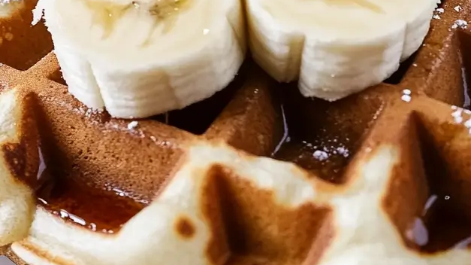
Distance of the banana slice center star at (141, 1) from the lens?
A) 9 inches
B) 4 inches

A)

